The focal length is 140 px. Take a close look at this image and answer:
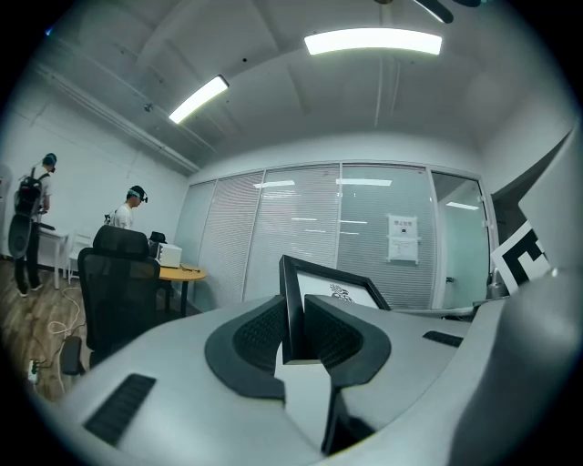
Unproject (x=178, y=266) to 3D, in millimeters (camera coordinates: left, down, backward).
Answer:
(1660, 523, -1629)

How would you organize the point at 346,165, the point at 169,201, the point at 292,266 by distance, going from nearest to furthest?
the point at 292,266 < the point at 346,165 < the point at 169,201

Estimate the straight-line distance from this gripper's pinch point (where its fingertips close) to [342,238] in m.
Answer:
1.536

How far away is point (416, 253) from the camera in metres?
1.206

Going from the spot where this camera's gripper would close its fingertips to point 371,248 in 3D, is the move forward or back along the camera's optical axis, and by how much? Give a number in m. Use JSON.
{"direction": "forward", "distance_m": 1.291}

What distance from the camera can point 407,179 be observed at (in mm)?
1394

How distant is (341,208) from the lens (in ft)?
5.308

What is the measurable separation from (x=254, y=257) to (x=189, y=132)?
10.114 feet

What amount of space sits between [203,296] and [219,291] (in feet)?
1.494

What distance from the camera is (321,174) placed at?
1.809 meters

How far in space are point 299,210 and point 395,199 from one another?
121.7cm

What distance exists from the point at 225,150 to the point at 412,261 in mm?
3971

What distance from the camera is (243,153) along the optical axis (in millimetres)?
2511

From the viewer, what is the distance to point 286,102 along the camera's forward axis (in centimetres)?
207.4

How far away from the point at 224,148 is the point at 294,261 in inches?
146.32

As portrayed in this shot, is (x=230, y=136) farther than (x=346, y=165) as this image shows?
Yes

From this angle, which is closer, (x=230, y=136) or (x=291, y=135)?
(x=291, y=135)

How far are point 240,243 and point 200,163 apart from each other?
111.51 inches

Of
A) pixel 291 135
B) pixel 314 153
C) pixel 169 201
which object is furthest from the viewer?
pixel 169 201

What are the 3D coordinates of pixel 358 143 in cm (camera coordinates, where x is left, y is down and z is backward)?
(-97.5, -129.3, -173.1)

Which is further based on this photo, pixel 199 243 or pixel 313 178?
pixel 199 243

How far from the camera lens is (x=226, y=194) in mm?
2388

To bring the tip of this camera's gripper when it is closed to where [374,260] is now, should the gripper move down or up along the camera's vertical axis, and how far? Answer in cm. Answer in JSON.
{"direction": "down", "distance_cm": 28.1}

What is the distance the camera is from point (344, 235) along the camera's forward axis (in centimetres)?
153.5

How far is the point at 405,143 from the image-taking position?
1.477 m

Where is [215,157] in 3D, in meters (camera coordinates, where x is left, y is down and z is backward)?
(1.884, -1.797, -2.880)

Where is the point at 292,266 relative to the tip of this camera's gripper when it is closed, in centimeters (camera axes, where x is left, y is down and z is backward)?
(0.8, -1.3, -4.0)
